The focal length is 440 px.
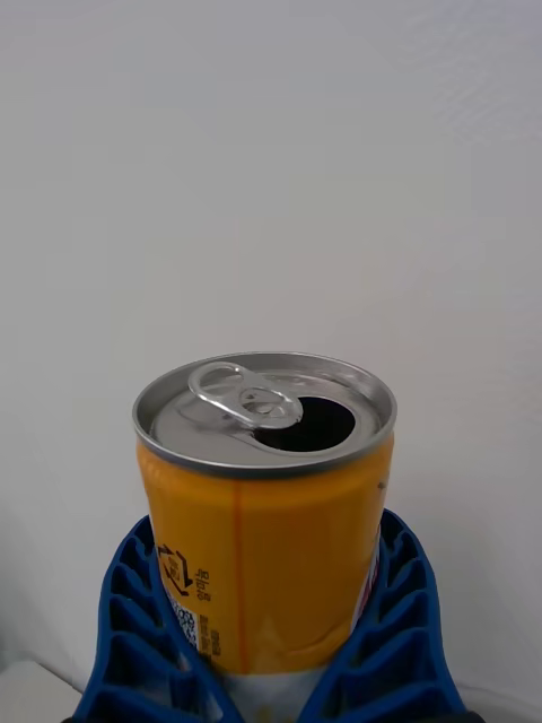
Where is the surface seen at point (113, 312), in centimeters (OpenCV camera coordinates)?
(-10.3, -3.3, 29.3)

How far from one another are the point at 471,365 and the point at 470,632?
134mm

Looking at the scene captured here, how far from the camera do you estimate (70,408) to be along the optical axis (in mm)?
362

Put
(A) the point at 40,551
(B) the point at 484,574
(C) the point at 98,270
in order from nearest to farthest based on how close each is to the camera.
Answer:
(B) the point at 484,574, (C) the point at 98,270, (A) the point at 40,551

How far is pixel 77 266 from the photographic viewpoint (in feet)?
0.983

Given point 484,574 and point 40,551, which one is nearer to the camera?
point 484,574

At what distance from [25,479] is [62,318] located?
228 mm

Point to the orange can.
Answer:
[265,507]

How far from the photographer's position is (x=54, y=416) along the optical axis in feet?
1.248

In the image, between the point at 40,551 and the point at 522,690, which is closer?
the point at 522,690

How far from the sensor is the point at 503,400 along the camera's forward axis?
16.9 cm

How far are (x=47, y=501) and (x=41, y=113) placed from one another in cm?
35.3

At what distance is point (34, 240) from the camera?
1.050 feet

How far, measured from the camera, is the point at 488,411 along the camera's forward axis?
0.567ft

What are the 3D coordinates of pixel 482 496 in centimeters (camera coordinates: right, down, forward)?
(8.9, 5.6, 18.4)

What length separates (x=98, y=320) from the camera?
0.305 meters

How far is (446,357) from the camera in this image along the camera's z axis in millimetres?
178

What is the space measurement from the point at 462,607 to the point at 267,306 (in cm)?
17.1
